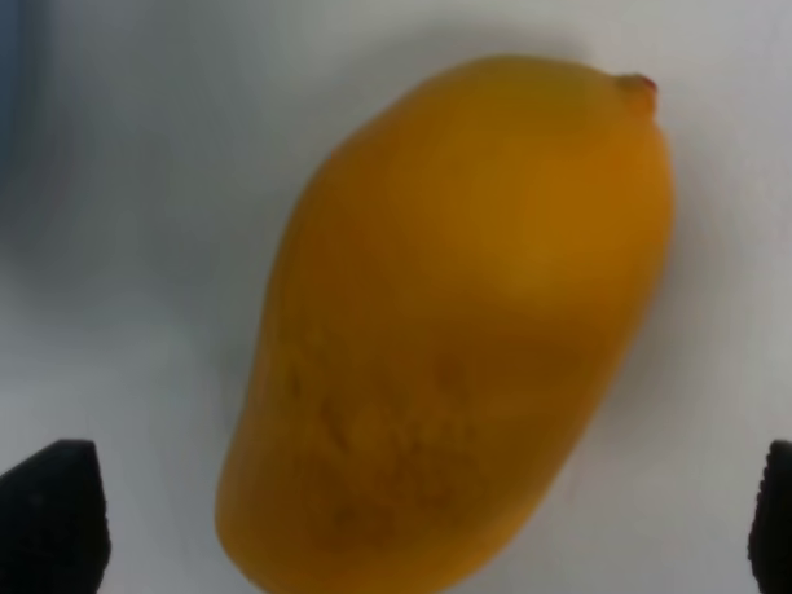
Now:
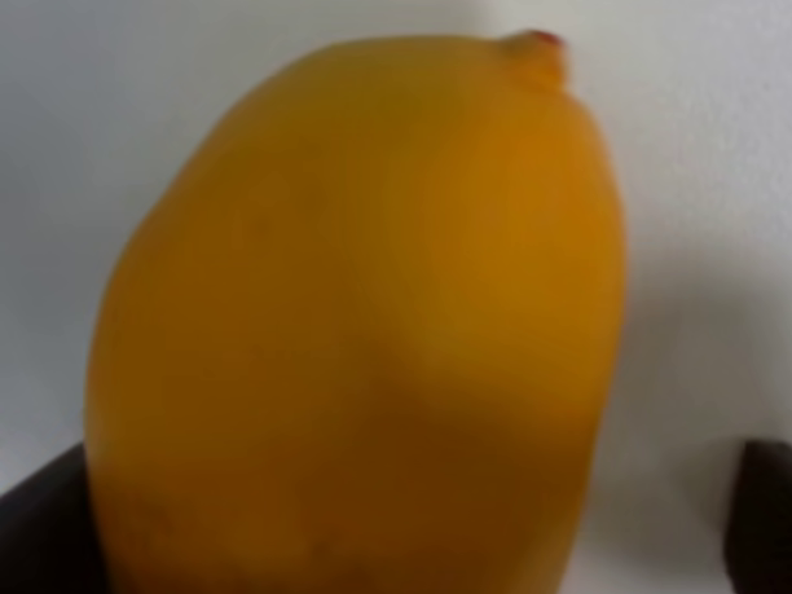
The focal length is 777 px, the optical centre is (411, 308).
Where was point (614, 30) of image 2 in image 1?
[650, 22]
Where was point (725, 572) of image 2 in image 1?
on the gripper
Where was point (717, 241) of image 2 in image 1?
[711, 172]
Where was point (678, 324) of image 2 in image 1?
[681, 233]
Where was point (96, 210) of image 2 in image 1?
[259, 135]
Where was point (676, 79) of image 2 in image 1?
[690, 57]
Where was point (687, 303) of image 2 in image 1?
[688, 217]
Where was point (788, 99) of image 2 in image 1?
[764, 74]
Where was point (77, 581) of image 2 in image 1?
on the gripper
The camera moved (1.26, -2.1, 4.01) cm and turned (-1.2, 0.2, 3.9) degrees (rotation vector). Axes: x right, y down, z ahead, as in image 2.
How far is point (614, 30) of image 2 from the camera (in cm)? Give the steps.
Match in image 1: (650, 22)
Lens distortion: small
Corrected for the turn = (650, 22) rotated by (1.2, -0.2, -3.9) degrees = (628, -12)
Disparity in y = -12 - 30 = -42 px
Pixels from centre = -12 - 308 = -320 px
Depth = (focal length · move down - pixels from centre · move ahead) / disparity = (777 · (-2.1) - (-320) · 4.01) / (-42) = (-1631.7 - (-1283.2)) / (-42) = -348.5 / (-42) = 8.3 cm
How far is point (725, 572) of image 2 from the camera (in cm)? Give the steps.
Match in image 1: it moves with the camera, so can't triangulate
Estimated depth ≈ 10.6 cm
